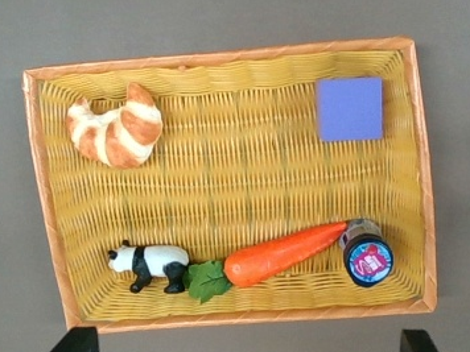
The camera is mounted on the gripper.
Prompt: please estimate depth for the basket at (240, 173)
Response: about 57.7 cm

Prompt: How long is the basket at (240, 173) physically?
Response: about 39.7 cm

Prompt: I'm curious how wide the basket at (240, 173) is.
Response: about 27.8 cm

